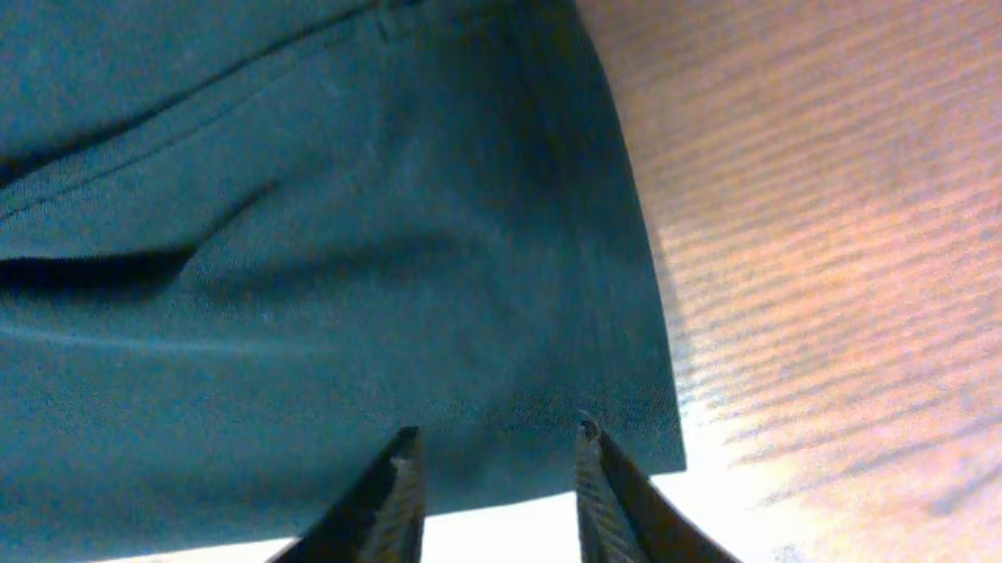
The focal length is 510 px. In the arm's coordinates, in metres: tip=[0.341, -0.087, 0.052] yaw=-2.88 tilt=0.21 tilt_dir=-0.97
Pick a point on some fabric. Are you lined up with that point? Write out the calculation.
Fabric: pixel (324, 251)
Spot straight below the gripper: (511, 343)
Error right in the image: about -0.057 m
Error up in the image: about 0.029 m
Image right, in the arm's axes = (cos(yaw), sin(yaw)) = (cos(-2.88), sin(-2.88)) = (-0.966, -0.259)
Image up, in the arm's axes = (-sin(yaw), cos(yaw)) = (0.259, -0.966)
Move = error right * image right + error up * image up = -0.057 * (-0.966, -0.259) + 0.029 * (0.259, -0.966) = (0.063, -0.013) m
Goal = tip + move = (0.341, -0.087) + (0.063, -0.013) = (0.404, -0.100) m
Distance to move = sqrt(0.063^2 + (-0.013)^2) = 0.064 m
Lined up (within 0.02 m)? 0.064 >= 0.02, so no
